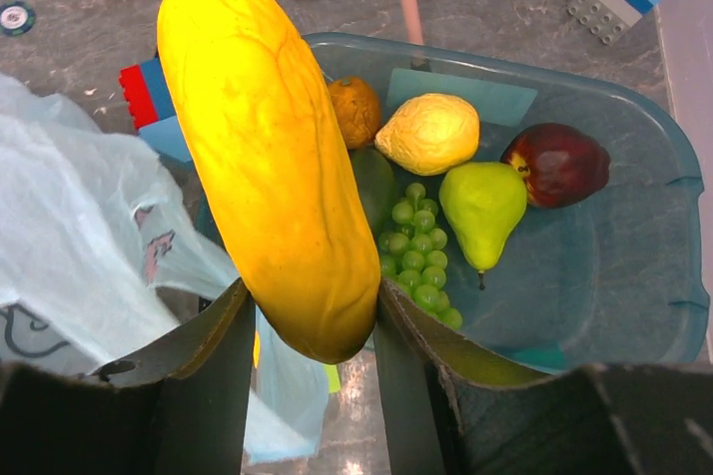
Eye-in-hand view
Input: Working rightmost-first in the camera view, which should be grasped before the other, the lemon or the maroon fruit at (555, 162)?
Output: the maroon fruit
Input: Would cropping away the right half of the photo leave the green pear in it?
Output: no
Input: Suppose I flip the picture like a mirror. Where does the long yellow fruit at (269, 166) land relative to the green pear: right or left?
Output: right
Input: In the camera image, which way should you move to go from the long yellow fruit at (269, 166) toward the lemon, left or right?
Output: right
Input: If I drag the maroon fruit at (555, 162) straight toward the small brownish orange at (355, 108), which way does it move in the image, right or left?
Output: left
